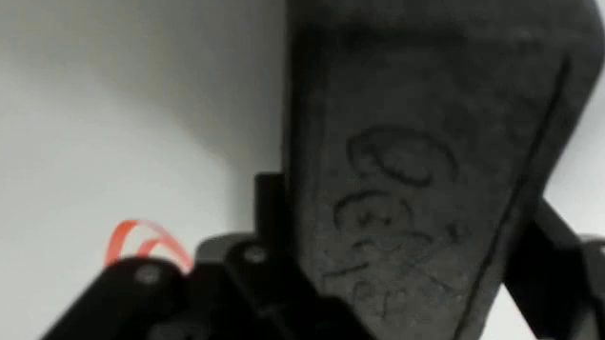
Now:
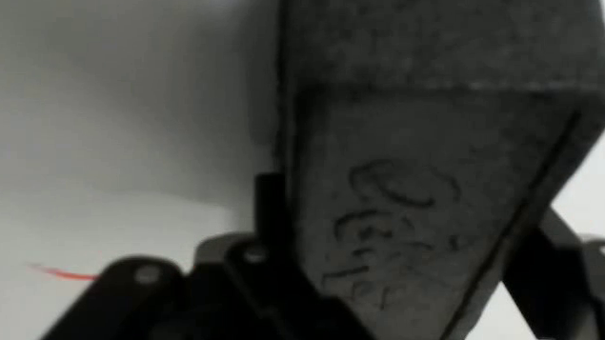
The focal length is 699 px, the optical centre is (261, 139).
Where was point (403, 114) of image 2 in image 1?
moved
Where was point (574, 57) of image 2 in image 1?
moved
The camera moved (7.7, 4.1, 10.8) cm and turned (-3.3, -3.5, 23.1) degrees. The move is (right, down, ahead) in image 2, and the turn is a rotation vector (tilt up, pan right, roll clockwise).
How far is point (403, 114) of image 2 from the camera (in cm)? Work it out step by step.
Match in image 1: it moved, so can't triangulate
Depth ≈ 10.3 cm
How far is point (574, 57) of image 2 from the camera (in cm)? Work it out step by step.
Match in image 1: it moved, so can't triangulate
Depth ≈ 10.2 cm
